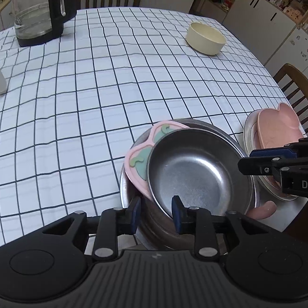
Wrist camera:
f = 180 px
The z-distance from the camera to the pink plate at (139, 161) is 17.6 cm.
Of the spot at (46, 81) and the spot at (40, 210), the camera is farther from the spot at (46, 81).
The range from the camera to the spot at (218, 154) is 20.5 cm.
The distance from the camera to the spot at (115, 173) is 24.2 cm.
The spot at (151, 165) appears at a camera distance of 17.6 cm.
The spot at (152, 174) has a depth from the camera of 17.6 cm.
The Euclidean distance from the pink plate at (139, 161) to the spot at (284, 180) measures 13.2 cm.
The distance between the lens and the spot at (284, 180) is 10.4 cm.
